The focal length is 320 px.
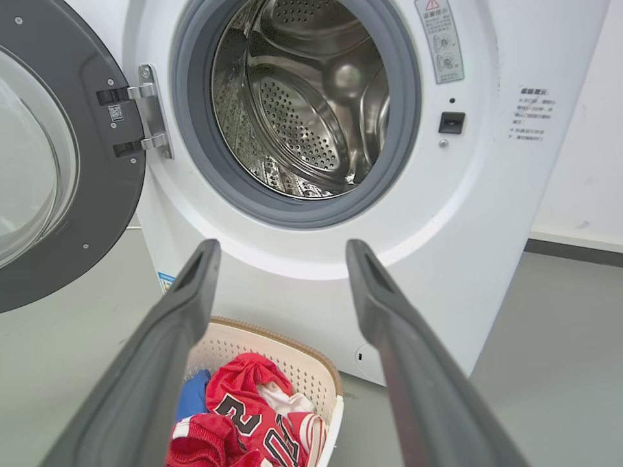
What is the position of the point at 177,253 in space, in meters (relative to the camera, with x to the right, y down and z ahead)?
(-0.260, 0.039, 0.595)

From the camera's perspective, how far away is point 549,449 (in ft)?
1.716

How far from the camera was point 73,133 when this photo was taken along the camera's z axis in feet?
1.260

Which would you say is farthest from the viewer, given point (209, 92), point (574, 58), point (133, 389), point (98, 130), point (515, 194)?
point (209, 92)

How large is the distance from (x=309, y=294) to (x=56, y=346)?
2.022ft

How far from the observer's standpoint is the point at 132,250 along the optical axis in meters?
1.003

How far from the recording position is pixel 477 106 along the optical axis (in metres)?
0.331

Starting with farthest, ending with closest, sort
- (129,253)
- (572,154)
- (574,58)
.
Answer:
1. (129,253)
2. (572,154)
3. (574,58)

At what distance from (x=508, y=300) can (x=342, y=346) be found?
18.73 inches

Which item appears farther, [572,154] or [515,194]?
[572,154]

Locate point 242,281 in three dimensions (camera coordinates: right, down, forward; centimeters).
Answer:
(-12.5, 8.5, 56.7)

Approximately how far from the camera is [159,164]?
512 mm

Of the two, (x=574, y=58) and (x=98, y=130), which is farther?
(x=98, y=130)

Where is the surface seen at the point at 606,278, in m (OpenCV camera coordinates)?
(0.754, 0.116, 0.873)

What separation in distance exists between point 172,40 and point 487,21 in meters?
0.368

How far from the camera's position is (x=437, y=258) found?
1.352 ft

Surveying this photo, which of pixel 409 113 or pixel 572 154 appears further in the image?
pixel 572 154

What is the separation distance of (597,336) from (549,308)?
9.9 cm

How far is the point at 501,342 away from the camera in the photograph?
70.0 cm

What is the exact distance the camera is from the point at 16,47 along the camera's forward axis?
0.318 m

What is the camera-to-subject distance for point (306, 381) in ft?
1.718

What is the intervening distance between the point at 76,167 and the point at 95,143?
1.59 inches

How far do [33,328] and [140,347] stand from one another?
36.82 inches
